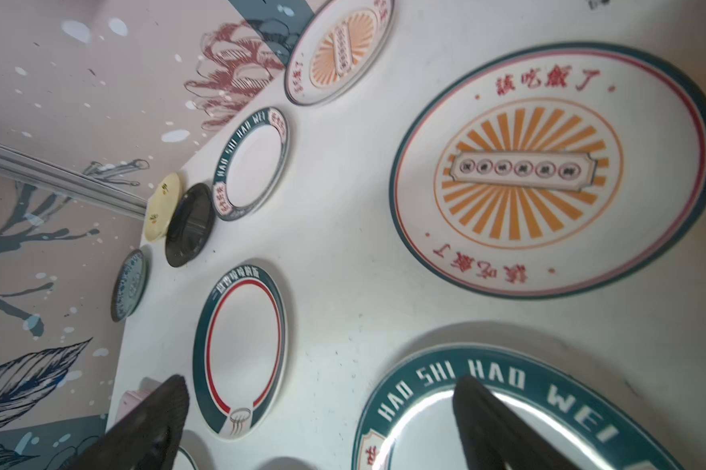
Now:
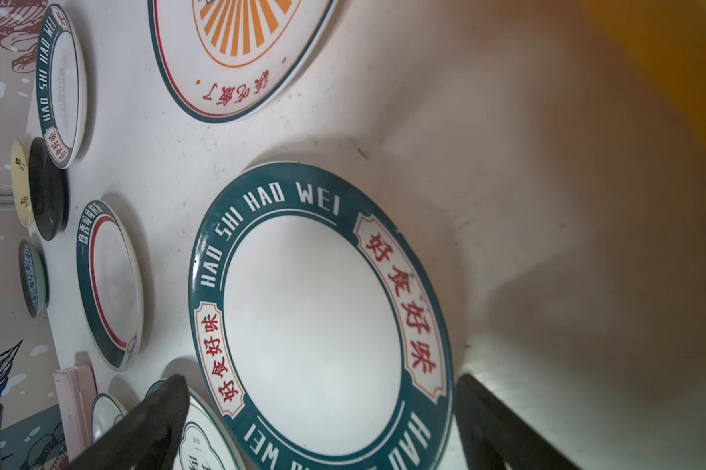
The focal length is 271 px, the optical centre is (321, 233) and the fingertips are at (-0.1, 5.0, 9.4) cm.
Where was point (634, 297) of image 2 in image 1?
out of view
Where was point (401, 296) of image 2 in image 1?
out of view
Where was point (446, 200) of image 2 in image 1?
out of view
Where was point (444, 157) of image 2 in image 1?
out of view
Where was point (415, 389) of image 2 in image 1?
out of view
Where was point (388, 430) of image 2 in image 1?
out of view
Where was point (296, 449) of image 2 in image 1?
out of view
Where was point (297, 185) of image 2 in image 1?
[551, 387]
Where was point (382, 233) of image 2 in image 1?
out of view
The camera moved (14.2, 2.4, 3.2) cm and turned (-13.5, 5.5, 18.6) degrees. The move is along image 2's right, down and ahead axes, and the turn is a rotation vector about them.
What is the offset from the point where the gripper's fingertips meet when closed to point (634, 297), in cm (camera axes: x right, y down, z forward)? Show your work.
Same point in image 1: out of view, so can't triangulate
Depth by eye ≈ 8.6 cm
Right of the camera = (x - centre x) · depth / focal length = (634 - 321) · 8.6 / 271 = 9.9 cm
Down from the camera = (y - centre y) · depth / focal length = (297 - 233) · 8.6 / 271 = 2.0 cm
From the fingertips = (right, down, depth) - fingertips = (9.9, 2.0, 8.6) - (-0.1, 5.0, 9.4) = (10.0, -3.0, -0.8) cm
Between the fingers? no
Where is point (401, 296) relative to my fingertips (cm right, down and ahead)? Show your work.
Same point in image 1: out of view, so can't triangulate
Depth by eye ≈ 12.2 cm
Right of the camera = (x - centre x) · depth / focal length = (401 - 321) · 12.2 / 271 = 3.6 cm
Down from the camera = (y - centre y) · depth / focal length = (296 - 233) · 12.2 / 271 = 2.8 cm
From the fingertips = (right, down, depth) - fingertips = (3.6, 2.8, 12.2) - (-0.1, 5.0, 9.4) = (3.7, -2.2, 2.8) cm
Between the fingers? no
